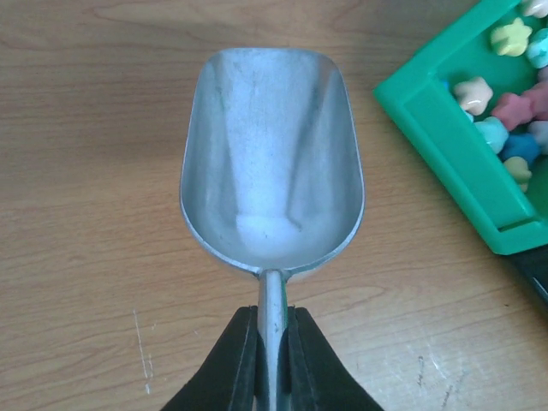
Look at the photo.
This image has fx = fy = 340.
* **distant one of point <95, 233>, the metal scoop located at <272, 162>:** Point <95, 233>.
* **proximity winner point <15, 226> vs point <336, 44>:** Point <15, 226>.
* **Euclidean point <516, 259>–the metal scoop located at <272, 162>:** 16.1 cm.
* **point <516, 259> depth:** 18.5 cm.
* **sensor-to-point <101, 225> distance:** 17.9 cm.
